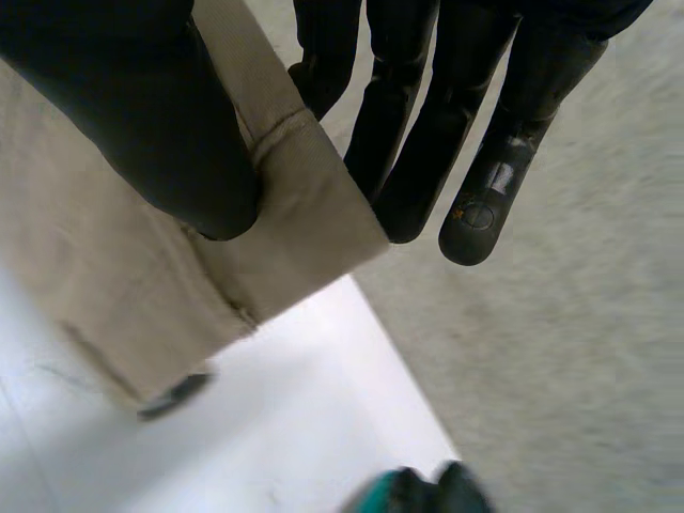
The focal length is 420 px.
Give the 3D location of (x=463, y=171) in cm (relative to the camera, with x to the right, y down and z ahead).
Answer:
(19.5, -12.7, 65.6)

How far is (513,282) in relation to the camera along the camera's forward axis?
64.1cm

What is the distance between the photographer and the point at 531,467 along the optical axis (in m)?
0.66

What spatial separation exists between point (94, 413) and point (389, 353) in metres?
0.49

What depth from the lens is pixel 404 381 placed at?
0.71 metres

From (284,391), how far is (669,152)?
0.57 m

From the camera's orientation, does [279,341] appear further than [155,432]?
Yes

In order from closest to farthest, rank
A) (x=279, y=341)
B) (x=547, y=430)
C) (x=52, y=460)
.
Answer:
(x=52, y=460) → (x=279, y=341) → (x=547, y=430)

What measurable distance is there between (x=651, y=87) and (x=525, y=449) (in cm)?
54.9

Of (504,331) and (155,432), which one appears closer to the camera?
(155,432)

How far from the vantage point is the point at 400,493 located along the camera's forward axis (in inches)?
15.47

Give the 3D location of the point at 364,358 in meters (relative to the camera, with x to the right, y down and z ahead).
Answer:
(0.041, 0.162, 0.649)

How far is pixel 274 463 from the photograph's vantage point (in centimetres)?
41.7

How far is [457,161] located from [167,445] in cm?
54.3

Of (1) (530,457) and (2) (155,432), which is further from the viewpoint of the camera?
(1) (530,457)

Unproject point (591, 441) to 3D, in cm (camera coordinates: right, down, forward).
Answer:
(37.3, 27.8, 61.4)

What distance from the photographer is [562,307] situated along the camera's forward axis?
0.61 m

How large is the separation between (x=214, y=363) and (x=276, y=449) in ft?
0.35

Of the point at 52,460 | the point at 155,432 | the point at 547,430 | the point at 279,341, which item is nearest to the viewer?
the point at 52,460

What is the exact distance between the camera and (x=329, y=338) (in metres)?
0.60

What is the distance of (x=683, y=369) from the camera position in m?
0.55

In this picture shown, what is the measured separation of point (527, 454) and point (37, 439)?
2.154 feet

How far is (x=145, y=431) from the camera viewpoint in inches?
13.38
